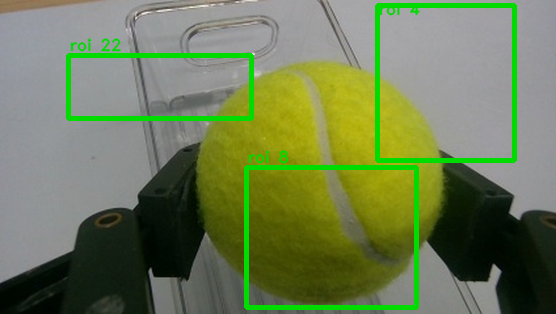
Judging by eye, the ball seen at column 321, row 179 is 6.0 centimetres from the camera.
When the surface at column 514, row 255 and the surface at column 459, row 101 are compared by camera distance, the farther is the surface at column 459, row 101.
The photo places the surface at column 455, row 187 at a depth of 7.9 centimetres.
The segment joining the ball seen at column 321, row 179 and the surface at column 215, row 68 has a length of 17.2 centimetres.
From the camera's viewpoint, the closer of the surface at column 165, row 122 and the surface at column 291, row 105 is the surface at column 291, row 105.
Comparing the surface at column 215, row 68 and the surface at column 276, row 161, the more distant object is the surface at column 215, row 68.
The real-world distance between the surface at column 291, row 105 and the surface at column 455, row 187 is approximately 5.3 centimetres.
